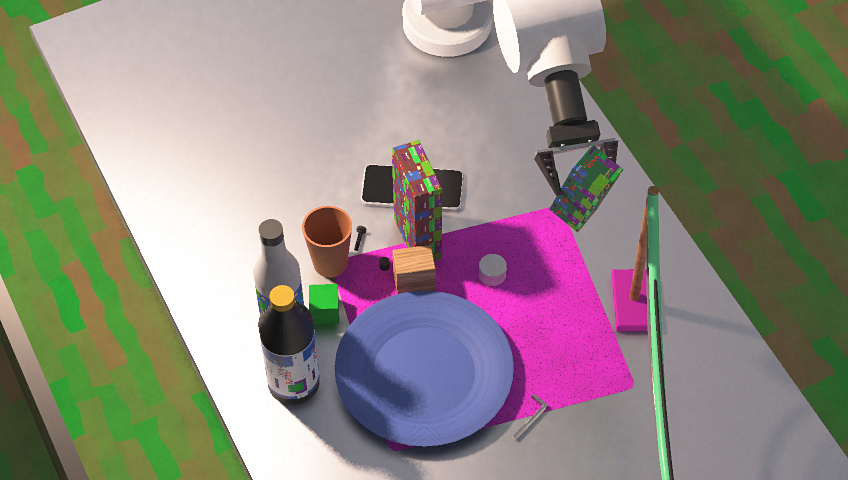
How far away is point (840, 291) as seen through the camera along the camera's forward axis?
3.238 m

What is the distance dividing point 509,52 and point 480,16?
46.5 centimetres

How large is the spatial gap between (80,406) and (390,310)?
0.987 metres

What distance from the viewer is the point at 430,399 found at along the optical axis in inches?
89.21

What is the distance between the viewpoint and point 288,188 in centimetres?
246.2

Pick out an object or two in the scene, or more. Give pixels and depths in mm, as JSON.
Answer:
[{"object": "bottle", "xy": [289, 348], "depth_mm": 2149}, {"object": "block", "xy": [414, 269], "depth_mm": 2319}]

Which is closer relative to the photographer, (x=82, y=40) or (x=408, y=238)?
(x=408, y=238)

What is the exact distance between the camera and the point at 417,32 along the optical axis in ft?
8.459

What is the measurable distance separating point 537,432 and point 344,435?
0.249 metres

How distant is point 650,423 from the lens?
2250 millimetres

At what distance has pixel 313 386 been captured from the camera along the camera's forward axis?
2.257m

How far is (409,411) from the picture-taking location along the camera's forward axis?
2.256 metres

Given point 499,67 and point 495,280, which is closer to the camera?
point 495,280

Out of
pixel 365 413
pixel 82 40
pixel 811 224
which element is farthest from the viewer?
pixel 811 224

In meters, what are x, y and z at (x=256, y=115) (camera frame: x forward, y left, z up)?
(2.536, 0.244, 0.182)

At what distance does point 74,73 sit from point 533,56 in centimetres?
80.9

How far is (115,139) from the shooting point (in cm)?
251.3

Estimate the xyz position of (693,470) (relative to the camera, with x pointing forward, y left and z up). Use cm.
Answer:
(221.2, -34.3, -29.3)
